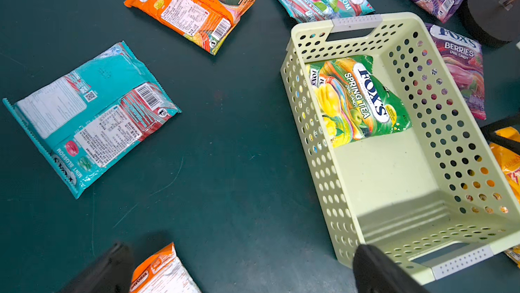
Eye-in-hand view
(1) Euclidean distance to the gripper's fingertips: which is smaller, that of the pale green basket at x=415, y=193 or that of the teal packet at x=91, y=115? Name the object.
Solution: the teal packet
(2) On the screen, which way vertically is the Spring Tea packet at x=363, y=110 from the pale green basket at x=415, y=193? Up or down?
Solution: up
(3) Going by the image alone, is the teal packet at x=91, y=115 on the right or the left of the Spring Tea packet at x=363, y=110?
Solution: left
